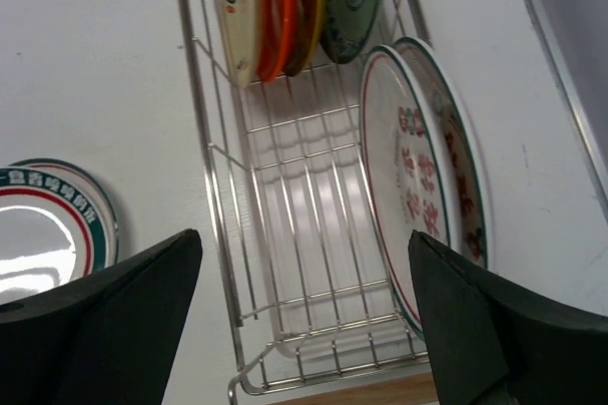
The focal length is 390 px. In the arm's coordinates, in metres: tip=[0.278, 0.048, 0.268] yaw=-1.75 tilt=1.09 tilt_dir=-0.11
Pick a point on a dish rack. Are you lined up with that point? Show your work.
Dish rack: at (315, 314)
Spot straight below the gripper: (344, 263)
Gap right in the image ≈ -0.030 m
Gap up in the image ≈ -0.050 m
Image right, in the arm's axes = (cos(yaw), sin(yaw)) = (cos(-1.75), sin(-1.75)) = (-0.178, -0.984)
Image up, in the arm's axes = (-sin(yaw), cos(yaw)) = (0.984, -0.178)
Move = gap right × image right + gap up × image up = -0.030 × (-0.178, -0.984) + (-0.050) × (0.984, -0.178) = (-0.044, 0.038) m
Target = tip + move = (0.278, 0.048) + (-0.044, 0.038) = (0.234, 0.086) m
Length of the move = √((-0.044)² + 0.038²) = 0.058 m
Lined up (within 0.02 m)? 0.058 ≥ 0.02, so no
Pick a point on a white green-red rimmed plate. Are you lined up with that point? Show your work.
White green-red rimmed plate: at (408, 165)
Spot straight below the gripper: (344, 263)
Gap right in the image ≈ 0.053 m
Gap up in the image ≈ 0.066 m
Image right, in the arm's axes = (cos(yaw), sin(yaw)) = (cos(-1.75), sin(-1.75)) = (-0.178, -0.984)
Image up, in the arm's axes = (-sin(yaw), cos(yaw)) = (0.984, -0.178)
Move = gap right × image right + gap up × image up = 0.053 × (-0.178, -0.984) + 0.066 × (0.984, -0.178) = (0.056, -0.064) m
Target = tip + move = (0.278, 0.048) + (0.056, -0.064) = (0.334, -0.016) m
Length of the move = √(0.056² + (-0.064)²) = 0.085 m
Lined up (within 0.02 m)? 0.085 ≥ 0.02, so no
